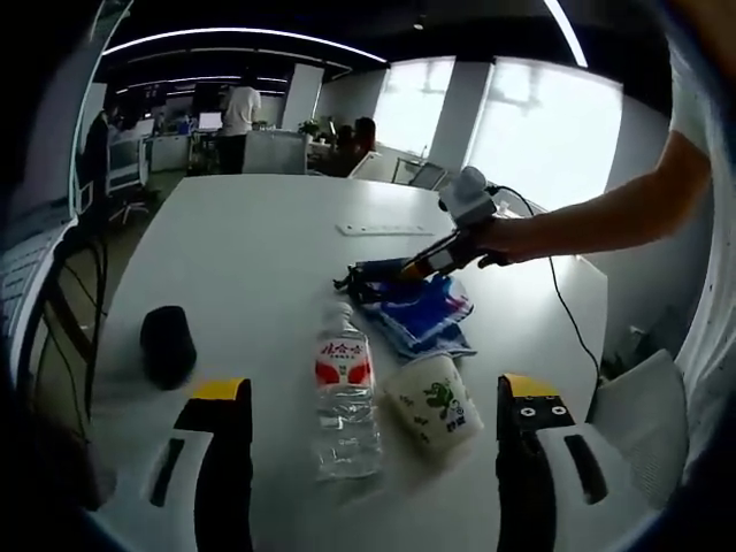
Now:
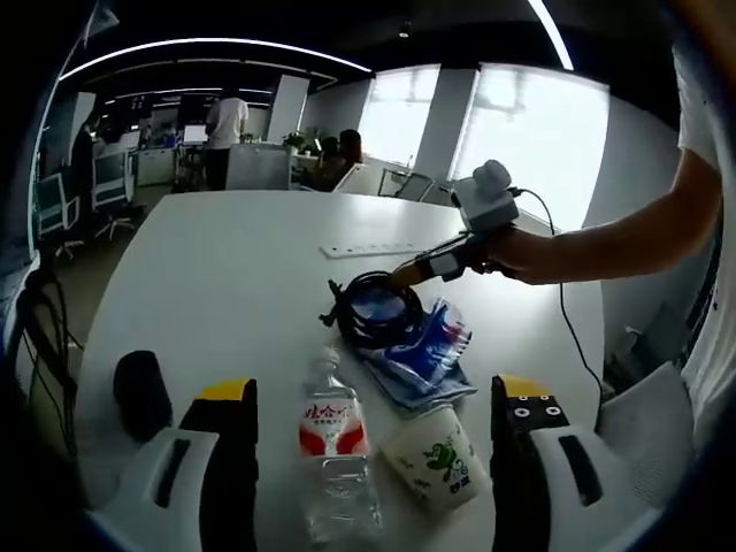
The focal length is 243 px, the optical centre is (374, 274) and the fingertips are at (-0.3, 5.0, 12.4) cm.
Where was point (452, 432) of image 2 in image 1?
[450, 377]
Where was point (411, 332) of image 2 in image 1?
[413, 294]
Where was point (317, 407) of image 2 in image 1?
[333, 344]
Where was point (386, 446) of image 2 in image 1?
[390, 383]
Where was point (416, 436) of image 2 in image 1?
[418, 376]
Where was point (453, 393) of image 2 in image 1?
[453, 352]
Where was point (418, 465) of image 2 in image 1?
[418, 402]
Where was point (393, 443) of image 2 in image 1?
[396, 380]
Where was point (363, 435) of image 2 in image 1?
[370, 373]
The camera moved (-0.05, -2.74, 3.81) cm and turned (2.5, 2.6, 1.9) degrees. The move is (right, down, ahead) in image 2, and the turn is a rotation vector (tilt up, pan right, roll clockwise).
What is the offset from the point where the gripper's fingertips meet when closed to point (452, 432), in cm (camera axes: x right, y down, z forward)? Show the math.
In image 1: (450, 377)
Lens distortion: too large to triangulate
Depth ≈ 14.8 cm
Right of the camera ≈ 5.9 cm
Down from the camera ≈ 12.0 cm
From the fingertips = (right, down, depth) − fingertips = (5.9, 12.0, 14.8) − (-0.3, 5.0, 12.4) = (6.2, 7.0, 2.4) cm
Would the fingertips close on that exact spot? no
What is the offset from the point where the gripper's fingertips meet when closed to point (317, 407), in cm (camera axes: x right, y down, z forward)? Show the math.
In image 1: (333, 344)
Lens distortion: too large to triangulate
Depth ≈ 15.5 cm
Right of the camera ≈ -4.1 cm
Down from the camera ≈ 9.7 cm
From the fingertips = (right, down, depth) − fingertips = (-4.1, 9.7, 15.5) − (-0.3, 5.0, 12.4) = (-3.8, 4.7, 3.1) cm
Would the fingertips close on that exact spot? no
